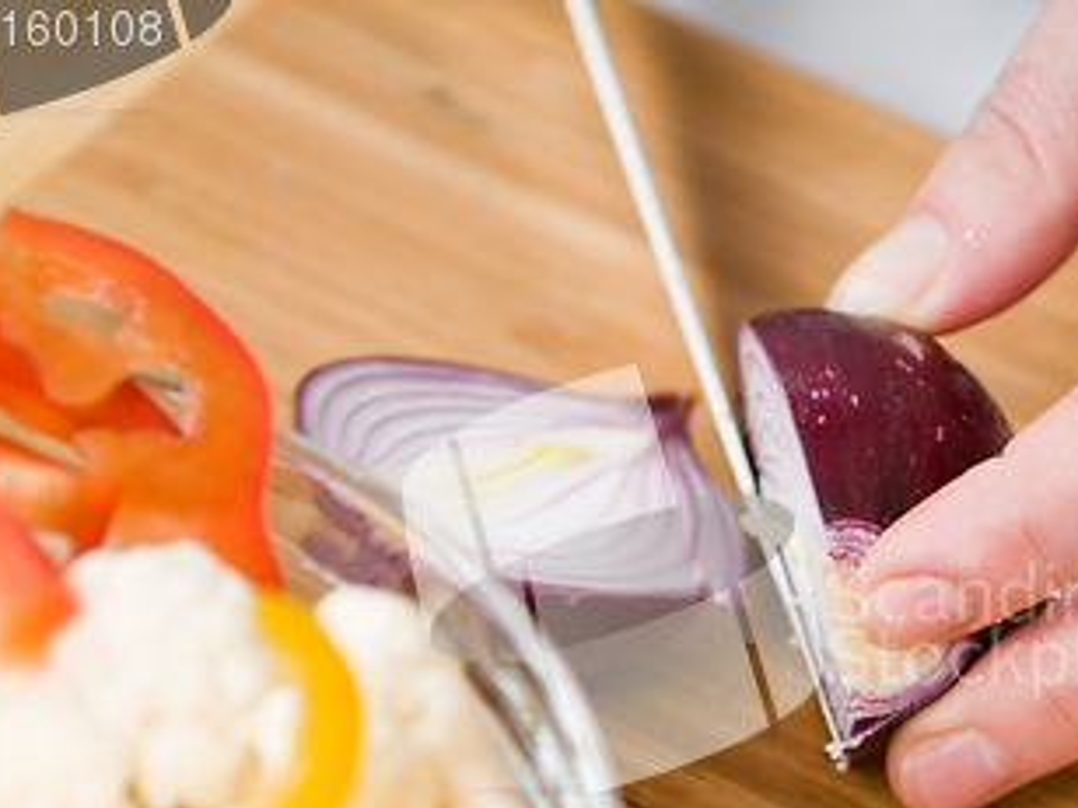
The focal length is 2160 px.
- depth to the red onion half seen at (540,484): 10.9 inches
